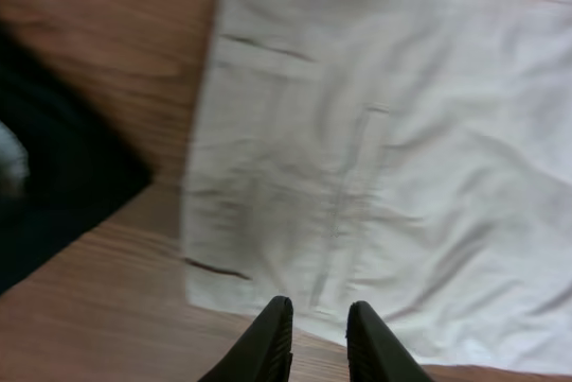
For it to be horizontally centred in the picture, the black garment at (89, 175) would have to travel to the right.
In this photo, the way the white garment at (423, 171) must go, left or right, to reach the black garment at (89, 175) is left.
